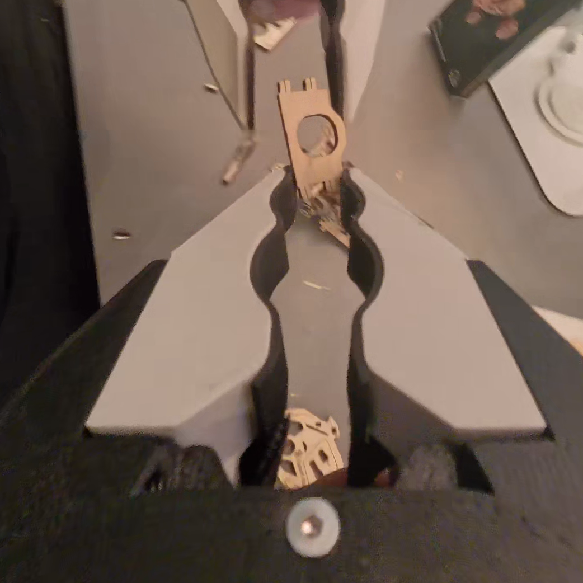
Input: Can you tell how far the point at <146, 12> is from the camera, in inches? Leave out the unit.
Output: 14.8
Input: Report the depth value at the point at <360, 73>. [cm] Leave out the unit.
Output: 13.0
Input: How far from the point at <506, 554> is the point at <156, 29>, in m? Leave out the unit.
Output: 0.439
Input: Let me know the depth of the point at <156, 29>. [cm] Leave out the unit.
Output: 37.2
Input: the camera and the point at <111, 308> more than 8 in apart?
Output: no
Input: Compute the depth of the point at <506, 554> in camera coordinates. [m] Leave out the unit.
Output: 0.052
